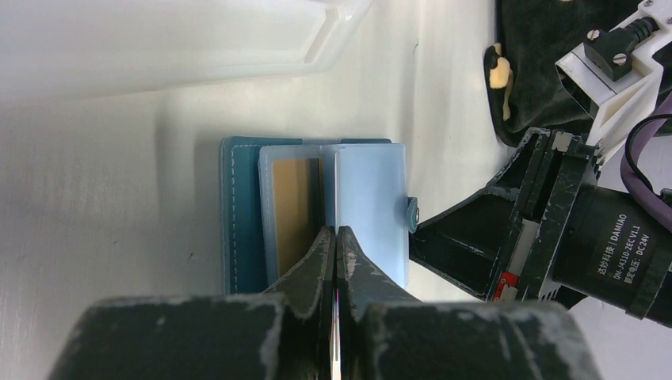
The range from the camera to pixel 608,66 is 6.8 in.
Straight-line distance, pixel 263,277 to pixel 2,165: 3.4 in.
In camera coordinates, pixel 263,277 has a depth of 5.6 in.
The distance between the camera and pixel 2,165 comes out to 3.3 in.
